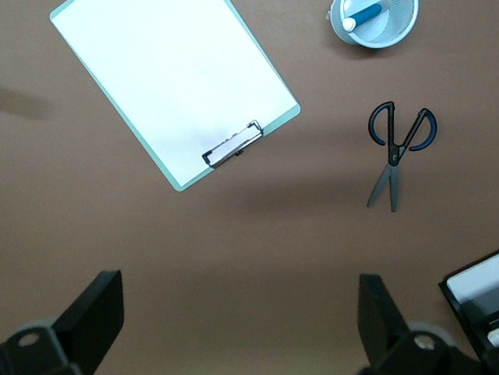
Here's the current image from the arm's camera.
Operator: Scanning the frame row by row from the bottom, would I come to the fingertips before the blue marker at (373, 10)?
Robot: yes
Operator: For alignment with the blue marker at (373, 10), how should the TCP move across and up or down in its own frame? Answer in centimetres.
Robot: right: 14.1; up: 17.6
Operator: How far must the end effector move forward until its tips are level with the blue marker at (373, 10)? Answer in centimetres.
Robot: 35.2
